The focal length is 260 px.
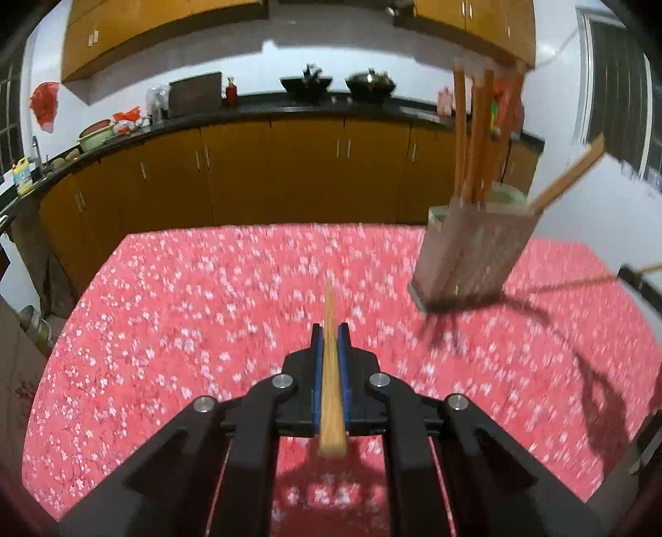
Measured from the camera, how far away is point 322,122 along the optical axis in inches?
45.23

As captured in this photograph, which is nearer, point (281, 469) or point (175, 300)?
point (281, 469)

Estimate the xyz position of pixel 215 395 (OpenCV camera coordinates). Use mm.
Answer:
(-104, 114, 193)

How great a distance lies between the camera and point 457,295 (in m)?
0.276

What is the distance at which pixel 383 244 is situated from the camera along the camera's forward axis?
15.36 inches

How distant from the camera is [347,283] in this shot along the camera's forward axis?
1.051 ft

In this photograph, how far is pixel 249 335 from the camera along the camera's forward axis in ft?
0.821

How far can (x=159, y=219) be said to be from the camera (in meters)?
1.325

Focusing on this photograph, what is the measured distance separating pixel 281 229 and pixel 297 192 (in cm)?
104.7

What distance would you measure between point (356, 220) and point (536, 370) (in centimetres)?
142.0

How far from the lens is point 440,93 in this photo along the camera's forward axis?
1.458m

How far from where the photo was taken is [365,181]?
1397 mm

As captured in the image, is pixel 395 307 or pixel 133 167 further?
pixel 133 167

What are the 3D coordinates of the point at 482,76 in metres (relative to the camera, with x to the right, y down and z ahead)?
(0.092, -0.117, 0.098)

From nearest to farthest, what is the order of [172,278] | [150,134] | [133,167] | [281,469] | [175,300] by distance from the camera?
1. [281,469]
2. [175,300]
3. [172,278]
4. [150,134]
5. [133,167]

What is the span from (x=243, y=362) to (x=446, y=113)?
2.085 metres

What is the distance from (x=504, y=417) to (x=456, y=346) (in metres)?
0.099

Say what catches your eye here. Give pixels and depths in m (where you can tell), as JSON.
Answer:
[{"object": "pale chopstick", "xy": [330, 364]}, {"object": "red floral tablecloth", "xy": [186, 314], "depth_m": 0.262}]
